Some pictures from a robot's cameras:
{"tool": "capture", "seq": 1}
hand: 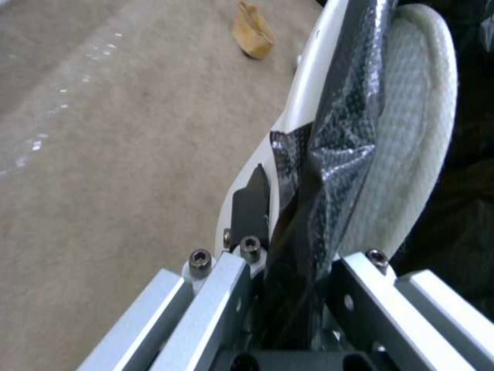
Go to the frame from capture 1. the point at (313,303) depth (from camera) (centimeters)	8.4
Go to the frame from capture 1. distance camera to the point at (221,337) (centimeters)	7.2
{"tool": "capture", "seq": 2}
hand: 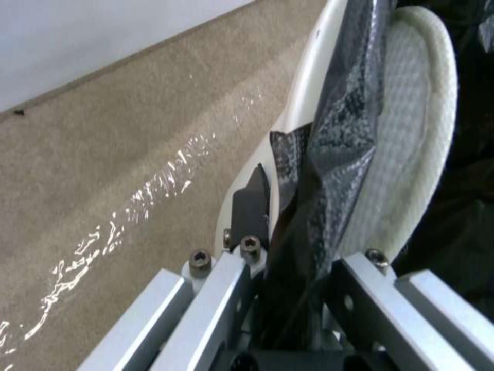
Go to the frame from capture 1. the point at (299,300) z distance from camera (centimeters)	8.6
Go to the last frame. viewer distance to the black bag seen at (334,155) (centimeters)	9.0
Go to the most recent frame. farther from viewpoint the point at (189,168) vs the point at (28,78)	point at (189,168)
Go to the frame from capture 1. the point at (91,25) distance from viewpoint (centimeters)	64.5
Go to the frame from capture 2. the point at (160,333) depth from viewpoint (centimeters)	7.2
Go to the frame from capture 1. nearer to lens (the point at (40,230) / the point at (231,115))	point at (40,230)
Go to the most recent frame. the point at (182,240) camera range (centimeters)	41.8
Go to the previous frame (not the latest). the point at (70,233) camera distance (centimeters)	44.0
